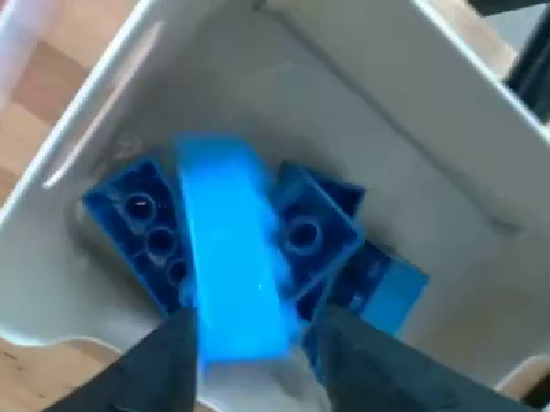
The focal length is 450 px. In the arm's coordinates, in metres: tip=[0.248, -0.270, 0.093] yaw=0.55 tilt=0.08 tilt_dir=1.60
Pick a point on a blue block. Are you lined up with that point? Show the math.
Blue block: pixel (233, 267)
Spot straight below the gripper: (263, 323)
Gap right in the image ≈ -0.007 m
Gap up in the image ≈ 0.011 m
Image right, in the arm's axes = (cos(yaw), sin(yaw)) = (cos(0.55), sin(0.55)) = (0.853, 0.523)
Image up, in the arm's axes = (-sin(yaw), cos(yaw)) = (-0.523, 0.853)
Move = gap right × image right + gap up × image up = -0.007 × (0.853, 0.523) + 0.011 × (-0.523, 0.853) = (-0.012, 0.006) m
Target = tip + move = (0.248, -0.270) + (-0.012, 0.006) = (0.236, -0.264) m
Length of the move = √((-0.012)² + 0.006²) = 0.013 m
Lined up (within 0.02 m)? 0.013 < 0.02, so yes
